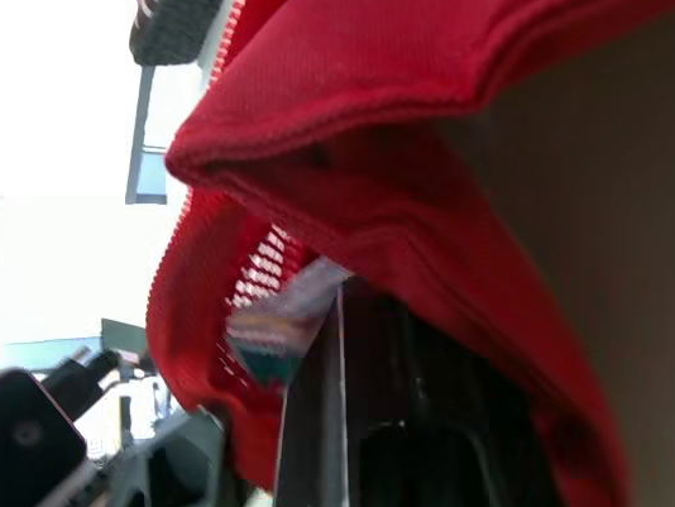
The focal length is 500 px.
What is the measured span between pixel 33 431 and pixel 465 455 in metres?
0.17

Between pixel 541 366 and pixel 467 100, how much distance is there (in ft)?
0.11

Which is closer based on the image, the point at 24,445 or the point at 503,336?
the point at 503,336

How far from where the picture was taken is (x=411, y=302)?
0.208ft

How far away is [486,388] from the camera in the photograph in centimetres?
5.8

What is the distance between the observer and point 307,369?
61 mm

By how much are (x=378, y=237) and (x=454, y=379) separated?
0.062 ft

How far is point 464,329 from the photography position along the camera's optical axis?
2.40 inches

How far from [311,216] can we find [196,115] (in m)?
0.02

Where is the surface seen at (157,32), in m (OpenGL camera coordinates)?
(-0.181, 0.222, -0.495)

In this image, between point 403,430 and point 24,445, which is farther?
point 24,445

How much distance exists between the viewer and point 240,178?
0.06 m

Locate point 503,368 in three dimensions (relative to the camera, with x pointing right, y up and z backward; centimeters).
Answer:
(2.1, -1.4, -6.2)

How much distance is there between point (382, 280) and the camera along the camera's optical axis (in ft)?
0.21

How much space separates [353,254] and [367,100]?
0.061ft

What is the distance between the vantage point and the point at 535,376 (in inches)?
2.41

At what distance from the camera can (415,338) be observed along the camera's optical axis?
0.06 metres

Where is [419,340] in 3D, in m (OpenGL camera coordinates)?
(0.010, -0.011, -0.061)

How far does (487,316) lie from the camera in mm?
59
